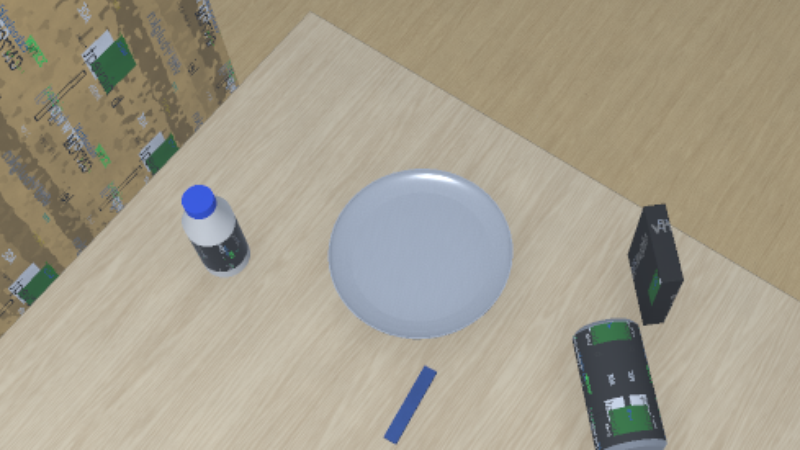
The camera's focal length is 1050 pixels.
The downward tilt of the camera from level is 65 degrees.
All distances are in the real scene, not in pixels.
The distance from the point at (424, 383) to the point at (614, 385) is 188 millimetres.
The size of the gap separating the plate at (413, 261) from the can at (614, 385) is 87 millimetres.
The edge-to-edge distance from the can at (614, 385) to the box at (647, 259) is 17 millimetres.
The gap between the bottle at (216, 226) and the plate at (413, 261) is 84 millimetres.
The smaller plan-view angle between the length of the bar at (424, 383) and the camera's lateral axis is 60 degrees.
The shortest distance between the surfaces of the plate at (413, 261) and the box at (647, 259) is 121 millimetres.
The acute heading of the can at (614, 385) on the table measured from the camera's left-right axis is 83 degrees.
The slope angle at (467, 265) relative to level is 0 degrees.
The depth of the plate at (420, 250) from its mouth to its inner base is 13 millimetres.
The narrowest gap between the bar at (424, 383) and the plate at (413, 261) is 25 millimetres.
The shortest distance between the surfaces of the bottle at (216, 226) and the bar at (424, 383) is 217 millimetres.
